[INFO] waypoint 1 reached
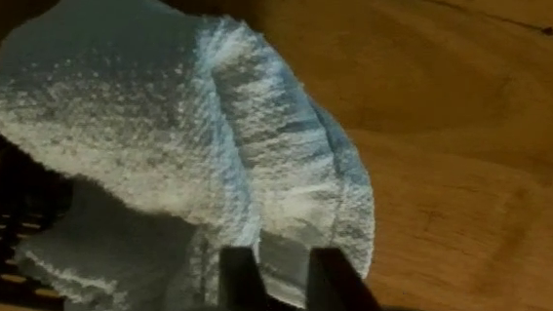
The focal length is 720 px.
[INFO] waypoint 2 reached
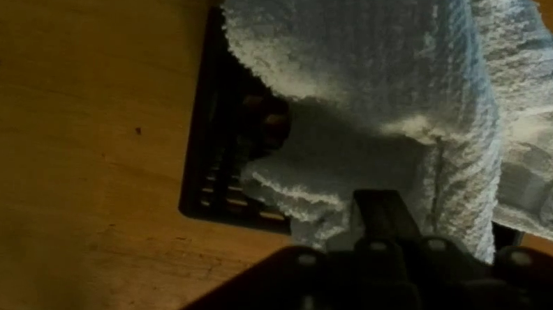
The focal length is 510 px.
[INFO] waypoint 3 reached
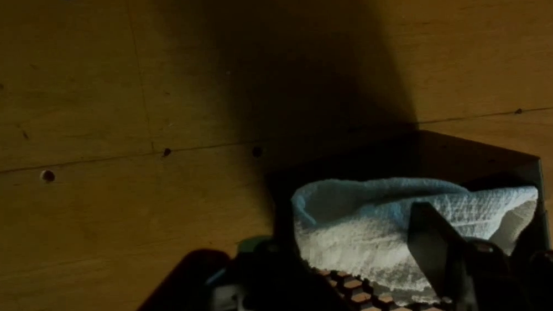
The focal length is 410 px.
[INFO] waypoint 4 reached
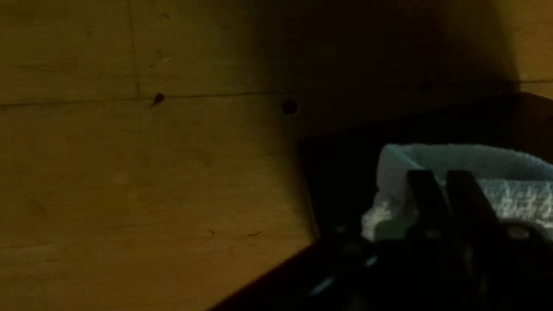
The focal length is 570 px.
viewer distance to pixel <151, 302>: 13.6 inches.
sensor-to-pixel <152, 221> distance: 13.1 inches.
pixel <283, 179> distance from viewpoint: 13.0 inches.
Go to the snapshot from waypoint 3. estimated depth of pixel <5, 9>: 11.3 inches.
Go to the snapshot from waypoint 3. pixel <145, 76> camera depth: 11.9 inches.
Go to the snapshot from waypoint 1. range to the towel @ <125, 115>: 8.7 inches.
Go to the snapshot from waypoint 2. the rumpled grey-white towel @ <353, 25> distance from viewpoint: 6.7 inches.
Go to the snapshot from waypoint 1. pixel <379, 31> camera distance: 15.8 inches.
